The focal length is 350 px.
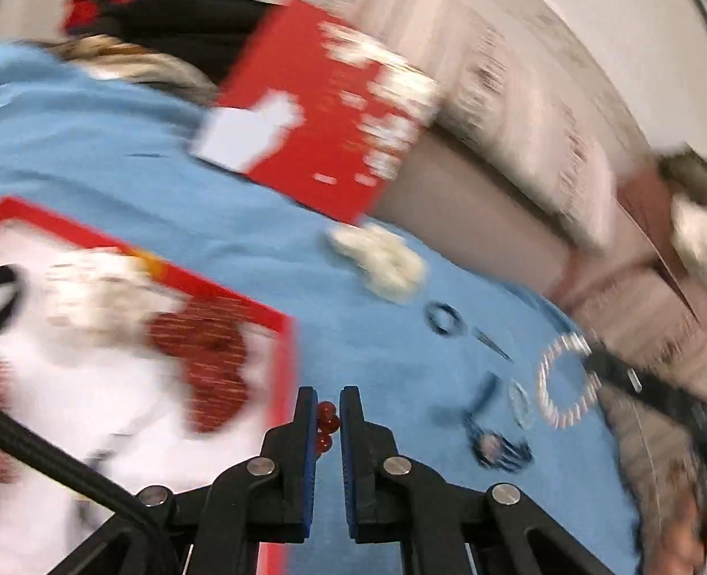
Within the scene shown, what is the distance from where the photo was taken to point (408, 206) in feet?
1.87

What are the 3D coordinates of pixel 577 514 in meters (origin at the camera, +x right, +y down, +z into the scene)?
(0.322, 0.307, 0.336)

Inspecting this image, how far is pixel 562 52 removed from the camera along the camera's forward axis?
578 mm

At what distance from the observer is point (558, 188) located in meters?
0.55

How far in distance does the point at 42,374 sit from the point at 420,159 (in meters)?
0.55

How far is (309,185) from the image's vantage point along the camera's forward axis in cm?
42.1

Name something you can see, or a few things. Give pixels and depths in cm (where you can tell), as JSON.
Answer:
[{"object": "blue striped watch", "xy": [495, 447], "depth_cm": 33.3}, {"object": "red-rimmed tray", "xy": [284, 358], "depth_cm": 23.7}, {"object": "white ring", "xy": [563, 381]}, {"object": "red bead bracelet", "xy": [325, 427]}]

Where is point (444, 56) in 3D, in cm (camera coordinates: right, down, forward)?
(14.0, -34.4, 42.6)

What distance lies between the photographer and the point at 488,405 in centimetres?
37.9

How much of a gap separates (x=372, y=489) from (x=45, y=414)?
0.18 metres

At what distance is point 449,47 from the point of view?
16.87 inches

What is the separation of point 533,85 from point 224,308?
677mm

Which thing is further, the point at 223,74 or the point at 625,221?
the point at 625,221

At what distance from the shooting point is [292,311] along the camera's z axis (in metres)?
0.30

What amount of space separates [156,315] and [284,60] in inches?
12.70

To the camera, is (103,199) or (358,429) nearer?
(358,429)

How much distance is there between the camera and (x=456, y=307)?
485 mm

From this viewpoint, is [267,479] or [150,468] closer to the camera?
[267,479]
